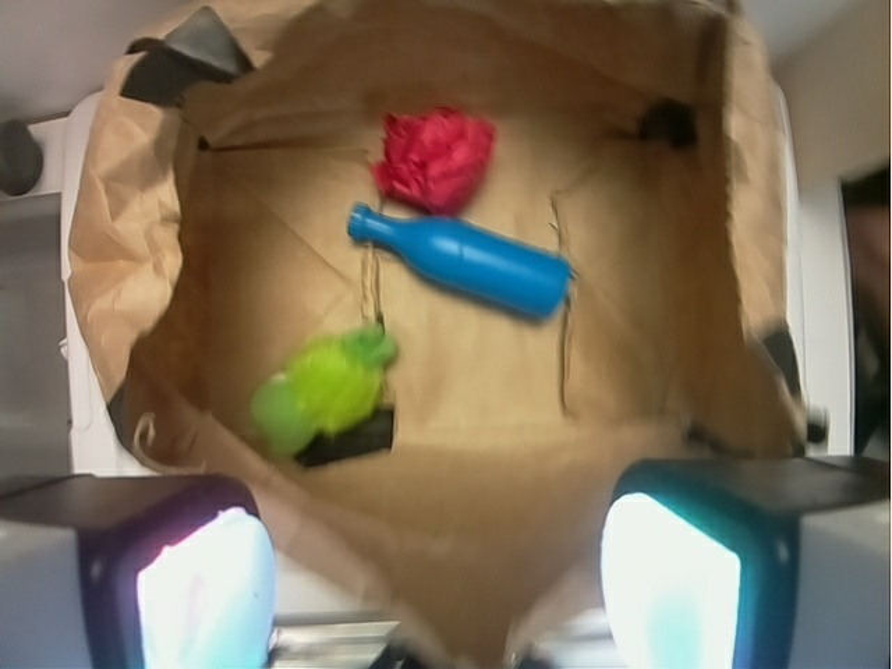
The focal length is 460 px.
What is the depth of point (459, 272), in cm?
22.4
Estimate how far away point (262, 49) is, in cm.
14.5
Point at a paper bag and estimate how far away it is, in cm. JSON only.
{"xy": [126, 250], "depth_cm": 13.9}
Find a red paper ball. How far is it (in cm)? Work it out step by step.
Position in the image: (436, 158)
Edges: (384, 142), (484, 176)
Size in the image = √((484 - 384)² + (176 - 142)²) = 106 px
Physical size ≈ 5.0 cm
Distance = focal length × physical size / size in the image = 460 × 5.0 / 106 = 21.7 cm
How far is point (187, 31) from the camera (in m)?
0.13
